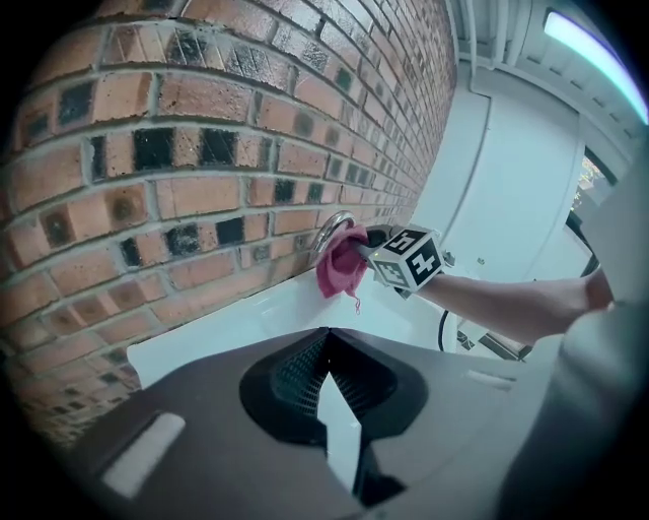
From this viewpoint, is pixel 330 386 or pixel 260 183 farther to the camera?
pixel 330 386

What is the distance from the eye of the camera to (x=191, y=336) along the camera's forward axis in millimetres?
208

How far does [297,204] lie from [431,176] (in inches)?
58.16

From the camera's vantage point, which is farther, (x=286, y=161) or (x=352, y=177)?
(x=352, y=177)

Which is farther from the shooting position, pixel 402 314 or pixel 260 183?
pixel 402 314

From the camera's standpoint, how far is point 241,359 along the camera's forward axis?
0.064 metres

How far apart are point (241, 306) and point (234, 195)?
0.225 metres

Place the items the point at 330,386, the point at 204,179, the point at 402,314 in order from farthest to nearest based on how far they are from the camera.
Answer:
1. the point at 402,314
2. the point at 330,386
3. the point at 204,179

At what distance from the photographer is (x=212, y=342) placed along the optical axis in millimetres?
225

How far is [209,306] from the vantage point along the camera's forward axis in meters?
0.244

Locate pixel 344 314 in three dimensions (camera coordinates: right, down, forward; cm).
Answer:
(5.0, 15.8, 41.2)

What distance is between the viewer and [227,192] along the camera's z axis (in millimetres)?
180

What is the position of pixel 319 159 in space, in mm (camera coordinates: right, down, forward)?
(-12, -189, 266)

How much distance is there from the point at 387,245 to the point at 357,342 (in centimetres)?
17.5

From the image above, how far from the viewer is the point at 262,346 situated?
0.078 meters

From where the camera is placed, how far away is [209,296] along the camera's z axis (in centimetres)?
23.4

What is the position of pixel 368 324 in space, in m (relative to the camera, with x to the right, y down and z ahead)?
(0.126, 0.198, 0.424)

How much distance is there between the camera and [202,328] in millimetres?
228

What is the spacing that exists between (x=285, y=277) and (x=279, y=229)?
0.475ft

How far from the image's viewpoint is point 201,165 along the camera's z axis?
135 mm

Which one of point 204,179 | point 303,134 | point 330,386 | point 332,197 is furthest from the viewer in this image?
point 332,197

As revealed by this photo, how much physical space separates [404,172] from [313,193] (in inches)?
22.75

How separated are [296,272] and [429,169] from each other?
4.577 ft
